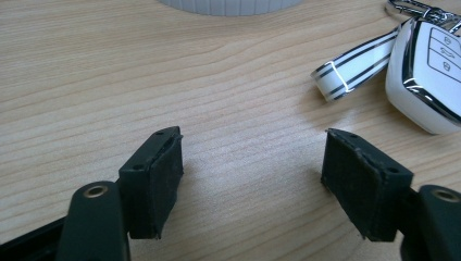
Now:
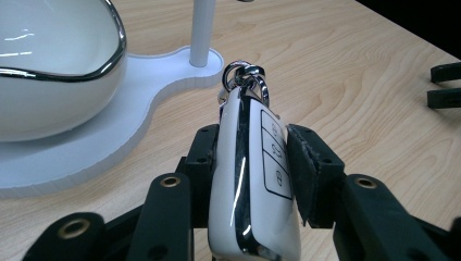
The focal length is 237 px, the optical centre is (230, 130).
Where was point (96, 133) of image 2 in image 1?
out of view
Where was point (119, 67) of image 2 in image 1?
out of view
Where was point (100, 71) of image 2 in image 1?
out of view
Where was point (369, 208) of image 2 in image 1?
on the gripper
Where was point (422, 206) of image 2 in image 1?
out of view
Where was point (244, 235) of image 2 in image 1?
moved
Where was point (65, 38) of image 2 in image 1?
out of view
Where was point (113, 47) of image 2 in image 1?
out of view
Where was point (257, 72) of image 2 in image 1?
moved
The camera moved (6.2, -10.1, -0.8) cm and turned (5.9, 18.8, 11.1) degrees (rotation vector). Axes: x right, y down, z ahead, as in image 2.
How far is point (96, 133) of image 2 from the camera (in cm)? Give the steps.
In image 1: out of view, so can't triangulate
Estimated depth: about 18.8 cm
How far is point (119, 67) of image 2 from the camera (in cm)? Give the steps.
In image 1: out of view, so can't triangulate
Estimated depth: about 16.7 cm
